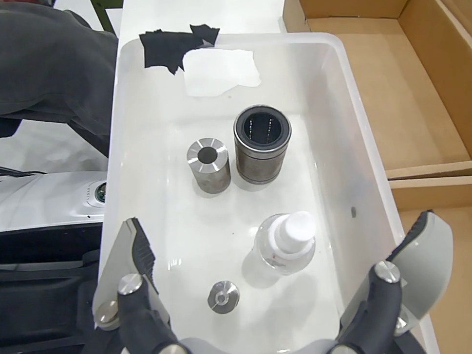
[request] Would a 4.6 centimetres slot accommodate the small metal knob located at (224, 295) widthwise? Return a boolean.
[reply] True
[request] How long is the white paper scrap located at (222, 73)?
[reply] Approximately 7.1 centimetres.
[request] Please identify which of the small metal knob located at (224, 295) and the grey steel cylinder located at (208, 163) is nearest the camera.
[reply] The small metal knob.
[request] Grasp planning: width of the white paper scrap located at (222, 73)?
[reply] Approximately 4.4 centimetres.
[request] Guess how far the white paper scrap located at (222, 73) is from the lens.
[reply] Approximately 23.2 centimetres.
[request] Can you measure the grey steel cylinder located at (208, 163) to the white paper scrap located at (222, 73)?
[reply] Approximately 9.7 centimetres.
